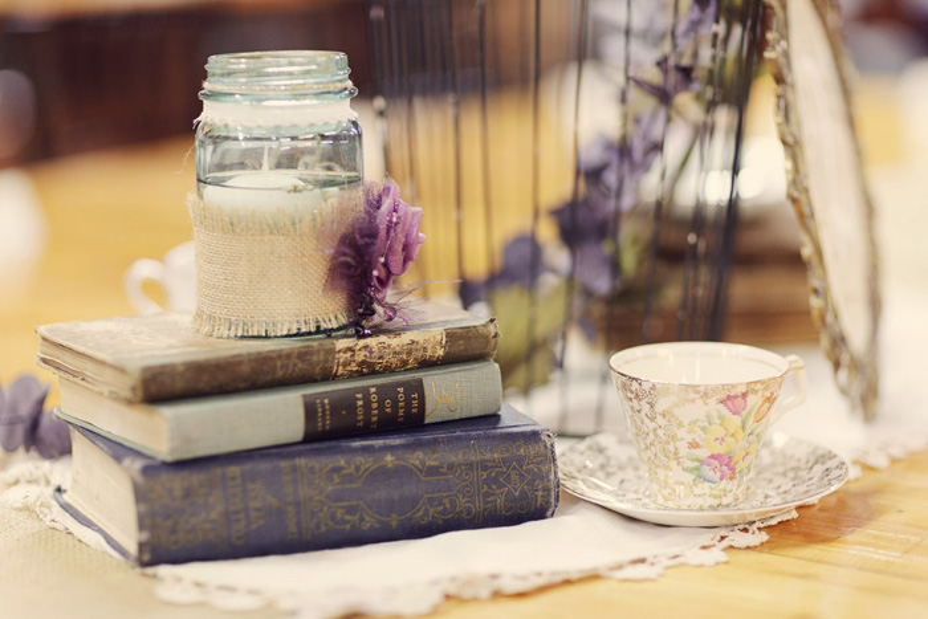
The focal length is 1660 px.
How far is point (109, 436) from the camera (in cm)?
78.8
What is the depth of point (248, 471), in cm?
75.6
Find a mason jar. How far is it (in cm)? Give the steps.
Pixel: (272, 191)
Endpoints: (261, 334), (285, 53)
Span in the image = sqrt((285 - 261)^2 + (334 - 53)^2) = 282 px
True span ≈ 13.4 cm
Depth = focal length * true span / span in the image = 1660 * 13.4 / 282 = 78.9 cm
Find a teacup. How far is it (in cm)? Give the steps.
Pixel: (701, 415)
Endpoints: (646, 473), (765, 350)
Span in the image = sqrt((765 - 646)^2 + (473 - 350)^2) = 171 px
True span ≈ 8.4 cm
Depth = focal length * true span / span in the image = 1660 * 8.4 / 171 = 81.5 cm
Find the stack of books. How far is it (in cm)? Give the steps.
Pixel: (292, 436)
Endpoints: (57, 412), (550, 444)
Span in the image = sqrt((550 - 57)^2 + (444 - 412)^2) = 494 px
True span ≈ 23.2 cm
Depth = focal length * true span / span in the image = 1660 * 23.2 / 494 = 78.0 cm
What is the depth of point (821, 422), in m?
0.992
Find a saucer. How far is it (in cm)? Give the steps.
Pixel: (765, 499)
Endpoints: (561, 480), (845, 480)
Span in the image = 845 - 561 = 284 px
True span ≈ 14.6 cm
Depth = focal length * true span / span in the image = 1660 * 14.6 / 284 = 85.3 cm
